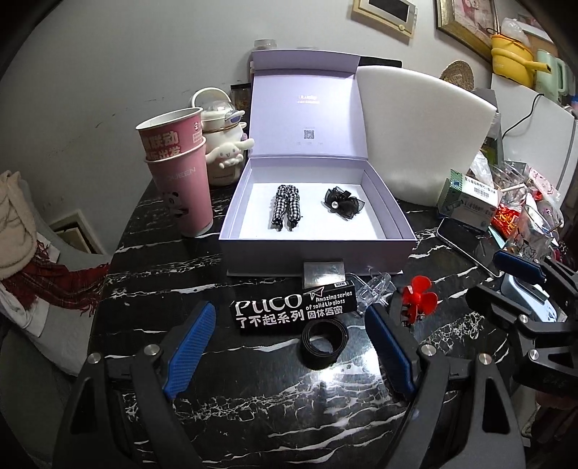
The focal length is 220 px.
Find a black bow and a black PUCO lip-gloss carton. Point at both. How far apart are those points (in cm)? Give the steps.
Black bow: at (340, 201), depth ~ 33.7 cm
Black PUCO lip-gloss carton: at (336, 298), depth ~ 19.1 cm
Offset in the image plane ~ 12.3 cm
Depth offset = 33.7 - 19.1 = 14.6 cm
Straight-line distance = sqrt(offset in the image plane**2 + depth offset**2) = sqrt(12.3**2 + 14.6**2) = 19.1 cm
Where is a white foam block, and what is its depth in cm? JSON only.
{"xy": [426, 127], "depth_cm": 28.9}
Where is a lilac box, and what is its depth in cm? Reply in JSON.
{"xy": [307, 127], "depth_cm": 37.6}
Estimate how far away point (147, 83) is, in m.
0.403
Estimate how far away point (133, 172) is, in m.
0.567
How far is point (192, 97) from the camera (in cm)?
29.7
